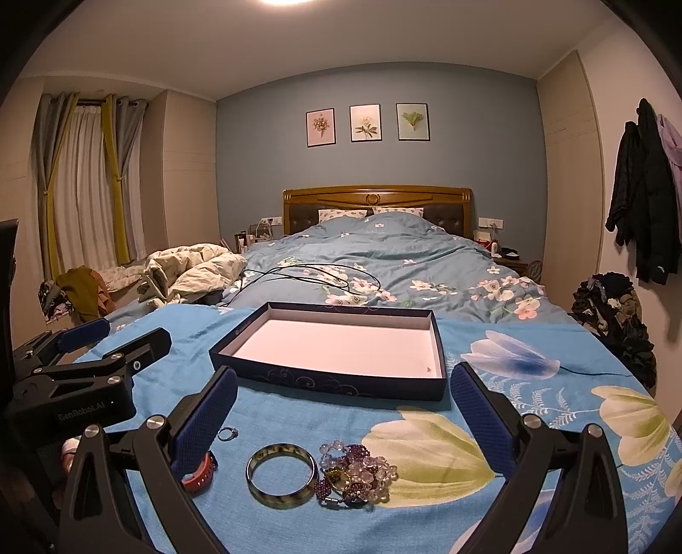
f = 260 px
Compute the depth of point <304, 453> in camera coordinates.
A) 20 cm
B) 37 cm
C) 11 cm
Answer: A
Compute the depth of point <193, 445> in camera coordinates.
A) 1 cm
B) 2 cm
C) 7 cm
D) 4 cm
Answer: C
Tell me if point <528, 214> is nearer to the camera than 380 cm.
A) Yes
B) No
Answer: A
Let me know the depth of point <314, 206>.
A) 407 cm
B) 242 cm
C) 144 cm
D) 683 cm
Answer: B
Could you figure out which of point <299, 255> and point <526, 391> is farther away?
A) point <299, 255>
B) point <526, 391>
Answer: A
